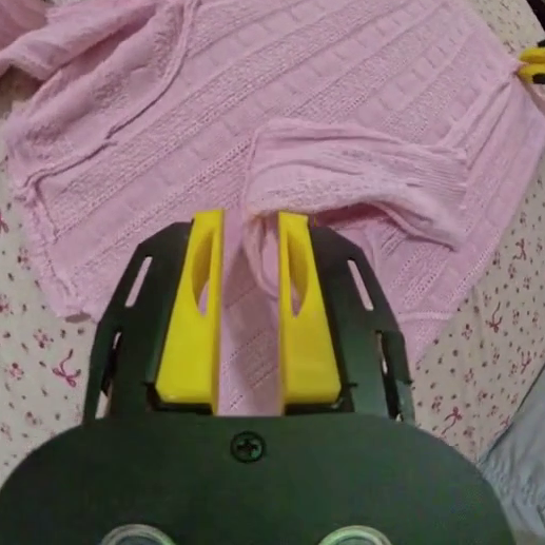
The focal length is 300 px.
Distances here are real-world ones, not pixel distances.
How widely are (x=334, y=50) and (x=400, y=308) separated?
0.237 m

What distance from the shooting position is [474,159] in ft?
0.813

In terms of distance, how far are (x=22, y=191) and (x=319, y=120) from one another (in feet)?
0.828

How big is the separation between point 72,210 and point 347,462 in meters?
0.233

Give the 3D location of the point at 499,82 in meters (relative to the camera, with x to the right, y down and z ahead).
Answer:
(0.290, -0.216, 0.255)

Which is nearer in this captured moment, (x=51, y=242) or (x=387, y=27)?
(x=51, y=242)

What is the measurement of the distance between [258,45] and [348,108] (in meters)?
0.094

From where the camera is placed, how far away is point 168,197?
0.203 metres

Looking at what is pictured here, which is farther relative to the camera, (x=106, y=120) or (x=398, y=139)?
(x=398, y=139)

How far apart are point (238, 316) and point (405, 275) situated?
141 millimetres

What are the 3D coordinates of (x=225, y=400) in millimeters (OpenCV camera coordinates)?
(-37, 104, 231)

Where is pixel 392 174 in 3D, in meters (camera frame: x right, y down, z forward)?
(0.101, -0.078, 0.227)

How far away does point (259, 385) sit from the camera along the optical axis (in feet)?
0.751

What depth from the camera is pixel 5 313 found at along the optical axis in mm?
187

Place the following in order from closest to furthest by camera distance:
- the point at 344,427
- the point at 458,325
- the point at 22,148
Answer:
the point at 344,427, the point at 22,148, the point at 458,325

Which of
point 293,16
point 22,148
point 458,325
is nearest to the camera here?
point 22,148

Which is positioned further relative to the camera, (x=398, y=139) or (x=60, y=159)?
(x=398, y=139)

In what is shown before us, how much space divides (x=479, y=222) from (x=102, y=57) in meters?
0.376

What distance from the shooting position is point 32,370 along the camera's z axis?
0.639ft

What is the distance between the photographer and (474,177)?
0.816 ft

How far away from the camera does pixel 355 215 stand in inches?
8.86

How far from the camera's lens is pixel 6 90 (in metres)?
0.165

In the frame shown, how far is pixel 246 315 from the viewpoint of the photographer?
8.69 inches
